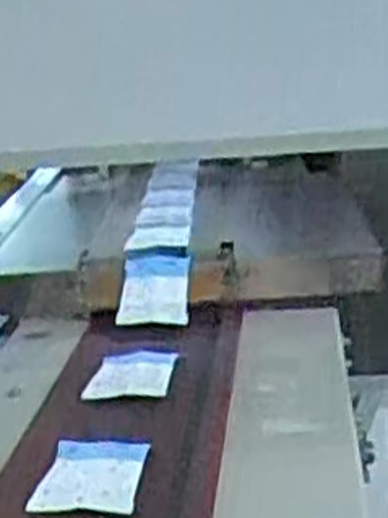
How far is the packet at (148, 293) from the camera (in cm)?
132.9
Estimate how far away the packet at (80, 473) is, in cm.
90.1
